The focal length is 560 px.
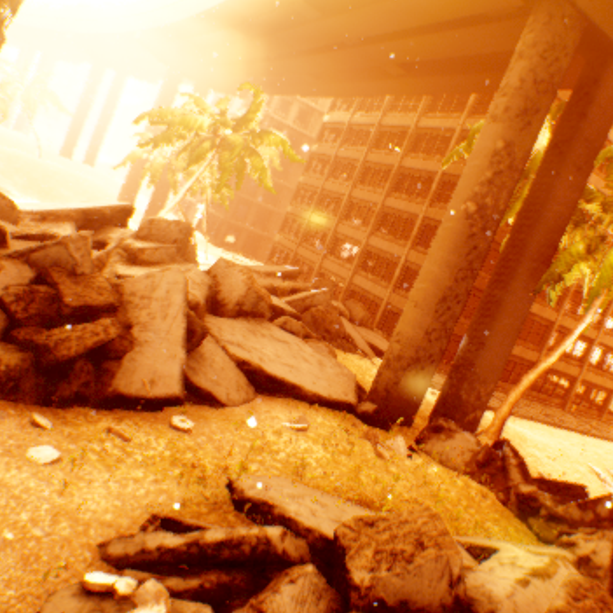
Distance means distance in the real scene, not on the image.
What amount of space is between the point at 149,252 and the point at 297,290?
10392 millimetres

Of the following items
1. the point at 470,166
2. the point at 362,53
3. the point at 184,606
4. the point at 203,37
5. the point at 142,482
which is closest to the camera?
the point at 184,606

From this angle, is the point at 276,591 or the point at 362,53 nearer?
the point at 276,591

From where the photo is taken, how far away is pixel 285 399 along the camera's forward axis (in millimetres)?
15055

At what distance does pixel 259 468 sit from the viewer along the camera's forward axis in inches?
421

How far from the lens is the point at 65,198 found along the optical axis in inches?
2373

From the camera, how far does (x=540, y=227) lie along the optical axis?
1740 centimetres

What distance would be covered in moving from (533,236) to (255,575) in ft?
46.7

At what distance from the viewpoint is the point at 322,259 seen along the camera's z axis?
146 feet

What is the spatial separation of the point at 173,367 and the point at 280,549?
18.8 feet

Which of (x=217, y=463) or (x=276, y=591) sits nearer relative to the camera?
(x=276, y=591)

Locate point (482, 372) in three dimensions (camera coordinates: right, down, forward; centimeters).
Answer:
(593, 219, 1818)

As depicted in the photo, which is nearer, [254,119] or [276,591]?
[276,591]

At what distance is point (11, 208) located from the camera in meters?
15.0

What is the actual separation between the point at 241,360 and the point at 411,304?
5501mm

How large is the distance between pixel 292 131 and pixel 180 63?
46.6 ft

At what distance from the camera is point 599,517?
1283 centimetres

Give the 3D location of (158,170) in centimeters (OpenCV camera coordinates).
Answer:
(-1161, -1096, 4570)

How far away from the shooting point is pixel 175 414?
39.1ft

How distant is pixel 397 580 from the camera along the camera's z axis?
6.16 metres

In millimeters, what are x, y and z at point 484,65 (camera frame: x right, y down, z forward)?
(8879, -11965, 26560)

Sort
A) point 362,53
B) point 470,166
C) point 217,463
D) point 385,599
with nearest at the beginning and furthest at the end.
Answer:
point 385,599 < point 217,463 < point 470,166 < point 362,53

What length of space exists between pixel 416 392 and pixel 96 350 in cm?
963
